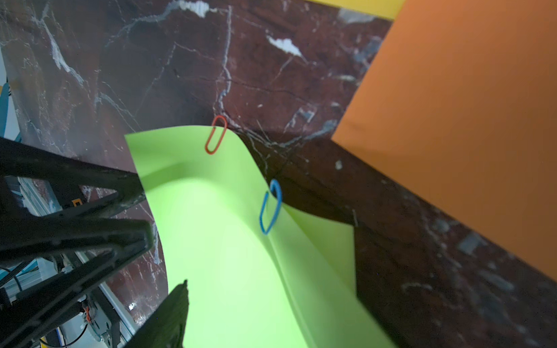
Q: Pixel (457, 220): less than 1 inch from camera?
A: nope
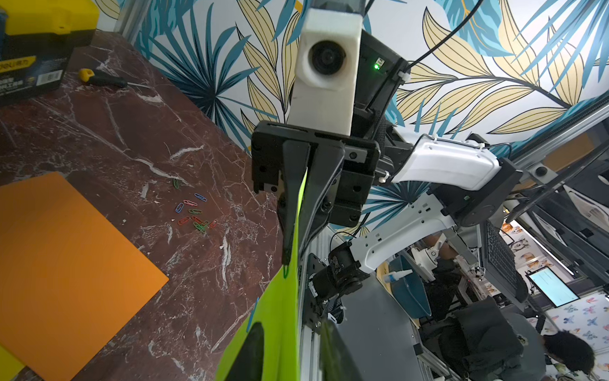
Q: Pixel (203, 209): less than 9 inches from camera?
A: nope
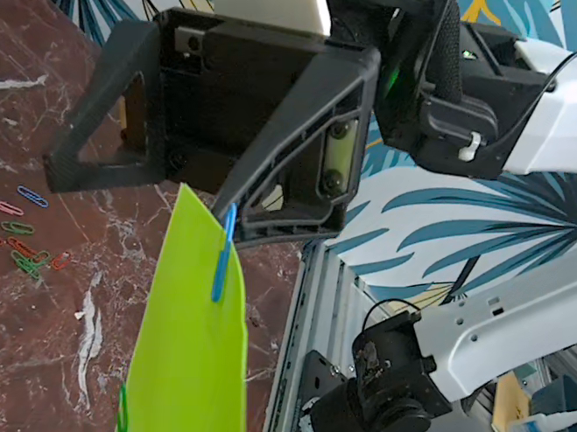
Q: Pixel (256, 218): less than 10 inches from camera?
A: yep
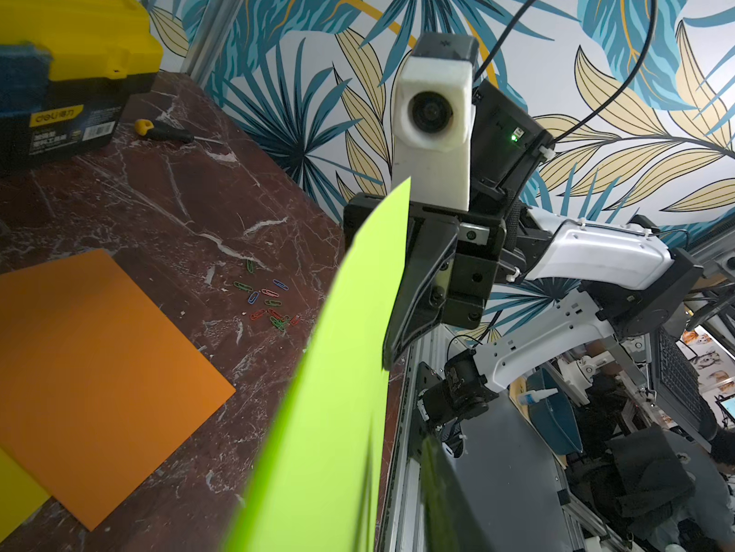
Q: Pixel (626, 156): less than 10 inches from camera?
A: nope
